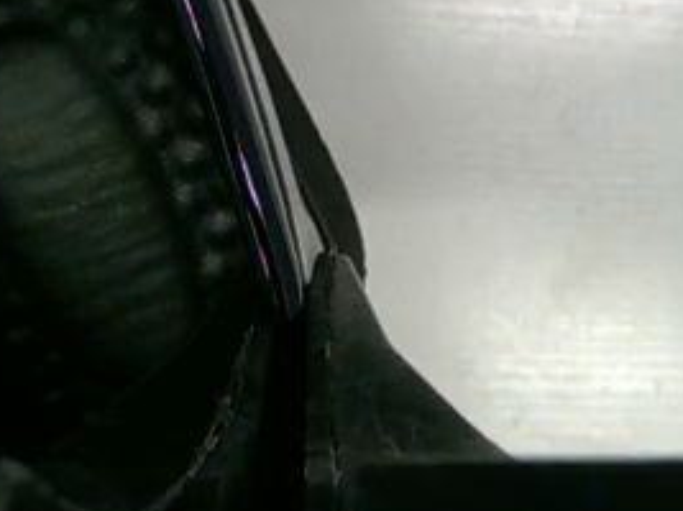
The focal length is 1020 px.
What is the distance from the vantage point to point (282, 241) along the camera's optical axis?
0.133 metres

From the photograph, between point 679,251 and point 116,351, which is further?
point 679,251

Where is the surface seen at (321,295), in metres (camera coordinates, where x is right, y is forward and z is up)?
(-0.002, 0.124, -0.005)

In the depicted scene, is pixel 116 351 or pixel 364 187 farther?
pixel 364 187

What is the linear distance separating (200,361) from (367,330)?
19 millimetres

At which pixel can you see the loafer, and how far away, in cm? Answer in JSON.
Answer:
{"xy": [26, 116], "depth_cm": 15.7}

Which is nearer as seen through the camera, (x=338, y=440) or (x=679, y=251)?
(x=338, y=440)

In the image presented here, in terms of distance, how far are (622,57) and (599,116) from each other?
19 mm

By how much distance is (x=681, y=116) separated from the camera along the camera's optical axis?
305 millimetres

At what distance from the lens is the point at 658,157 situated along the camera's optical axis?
0.308 m

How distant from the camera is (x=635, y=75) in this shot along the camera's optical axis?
0.302 meters

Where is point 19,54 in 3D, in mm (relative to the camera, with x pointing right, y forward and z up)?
(-51, 156, 32)

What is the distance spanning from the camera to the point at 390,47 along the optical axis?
0.298 meters

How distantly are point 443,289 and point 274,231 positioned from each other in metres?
0.186

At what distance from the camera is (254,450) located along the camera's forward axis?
8.5cm

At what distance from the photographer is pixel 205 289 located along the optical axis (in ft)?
0.527

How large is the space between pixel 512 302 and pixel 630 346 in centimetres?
4.0

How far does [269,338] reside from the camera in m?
0.110
